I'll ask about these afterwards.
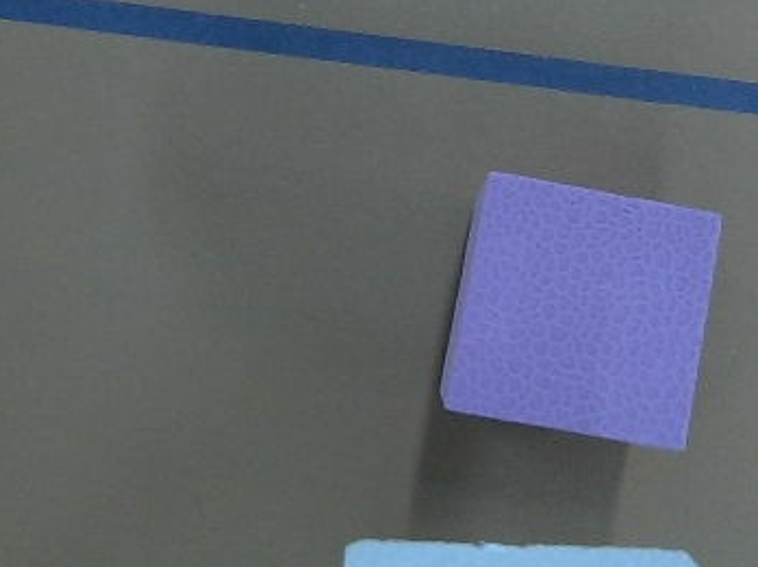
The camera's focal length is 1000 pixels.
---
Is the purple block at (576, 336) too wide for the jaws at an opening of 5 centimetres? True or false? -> True
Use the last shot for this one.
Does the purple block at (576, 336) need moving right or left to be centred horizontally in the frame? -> left
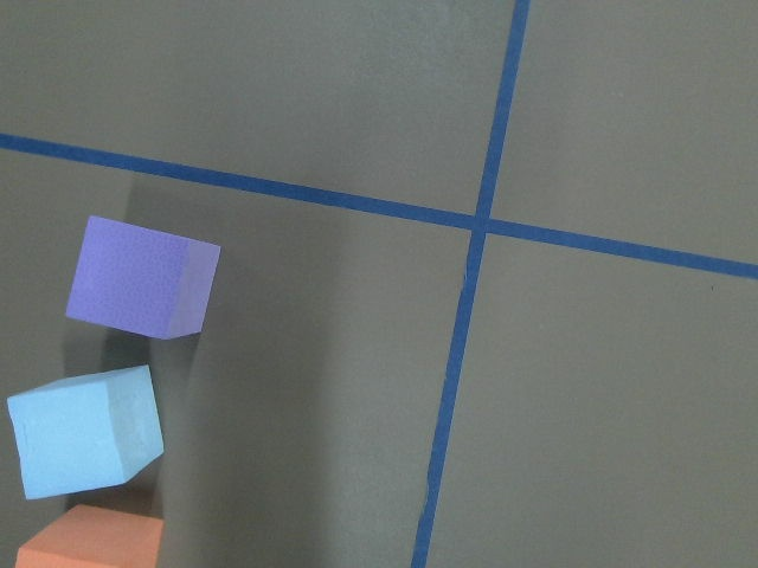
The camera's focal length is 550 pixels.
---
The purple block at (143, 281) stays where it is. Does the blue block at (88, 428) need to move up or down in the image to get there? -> up
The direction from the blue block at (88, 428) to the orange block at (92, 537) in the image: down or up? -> down
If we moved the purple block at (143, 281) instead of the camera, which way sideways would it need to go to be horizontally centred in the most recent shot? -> right
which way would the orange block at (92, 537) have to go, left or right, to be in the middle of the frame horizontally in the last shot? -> right
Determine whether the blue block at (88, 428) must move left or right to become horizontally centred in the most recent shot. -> right
